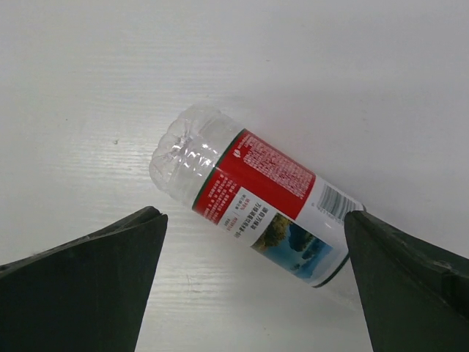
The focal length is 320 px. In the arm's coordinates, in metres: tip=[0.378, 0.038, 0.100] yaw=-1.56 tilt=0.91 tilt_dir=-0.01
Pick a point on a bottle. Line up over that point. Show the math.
Bottle: at (221, 171)
Where the gripper would land: (253, 209)
Offset right in the image ≈ -0.018 m
Offset up in the image ≈ 0.021 m
Image right, in the arm's axes = (cos(yaw), sin(yaw)) = (cos(-1.56), sin(-1.56)) = (0.011, -1.000)
Image up, in the arm's axes = (-sin(yaw), cos(yaw)) = (1.000, 0.011)
Move = offset right × image right + offset up × image up = -0.018 × (0.011, -1.000) + 0.021 × (1.000, 0.011) = (0.021, 0.018) m
New position = tip + move = (0.378, 0.038) + (0.021, 0.018) = (0.399, 0.056) m
Distance to move = √(0.021² + 0.018²) = 0.028 m
Lined up before the move (within 0.02 m)? 0.028 ≥ 0.02, so no
